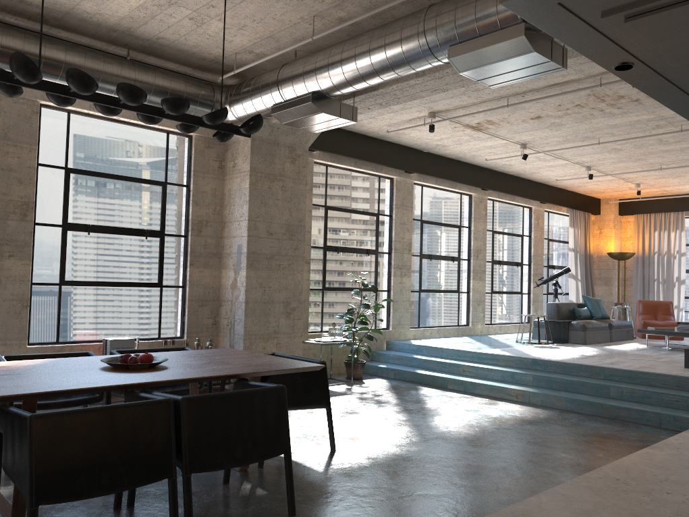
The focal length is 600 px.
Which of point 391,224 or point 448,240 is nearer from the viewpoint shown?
point 391,224

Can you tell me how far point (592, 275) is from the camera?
1443 centimetres

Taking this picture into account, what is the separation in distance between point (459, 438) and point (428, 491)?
4.89 feet

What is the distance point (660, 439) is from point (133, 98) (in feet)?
17.7

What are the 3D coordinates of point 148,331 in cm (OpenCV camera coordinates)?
(-231, 86, 707)

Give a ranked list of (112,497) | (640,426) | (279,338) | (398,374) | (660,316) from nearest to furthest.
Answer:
(112,497)
(640,426)
(279,338)
(398,374)
(660,316)

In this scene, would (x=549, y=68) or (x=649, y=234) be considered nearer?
(x=549, y=68)

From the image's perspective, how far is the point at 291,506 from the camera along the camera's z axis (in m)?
3.48

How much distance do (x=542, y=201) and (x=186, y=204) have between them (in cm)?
830

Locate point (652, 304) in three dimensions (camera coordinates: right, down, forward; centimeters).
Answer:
(632, 94, 1230)

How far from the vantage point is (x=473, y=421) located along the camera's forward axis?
6.08 metres

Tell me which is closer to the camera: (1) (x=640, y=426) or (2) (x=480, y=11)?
(2) (x=480, y=11)

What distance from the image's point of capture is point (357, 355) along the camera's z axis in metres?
8.59

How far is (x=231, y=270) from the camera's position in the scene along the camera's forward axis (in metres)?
7.50

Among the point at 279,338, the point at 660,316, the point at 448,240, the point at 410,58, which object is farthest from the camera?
the point at 660,316

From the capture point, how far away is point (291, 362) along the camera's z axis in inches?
176

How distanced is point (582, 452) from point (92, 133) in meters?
5.90

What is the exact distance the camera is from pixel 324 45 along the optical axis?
6.14m

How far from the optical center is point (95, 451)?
9.23 feet

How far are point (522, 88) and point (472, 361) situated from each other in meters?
3.81

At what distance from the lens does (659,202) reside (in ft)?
46.3

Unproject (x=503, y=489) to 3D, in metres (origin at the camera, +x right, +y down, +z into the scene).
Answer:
(1.08, 1.56, 4.05)

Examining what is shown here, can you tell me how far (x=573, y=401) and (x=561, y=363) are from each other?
92cm
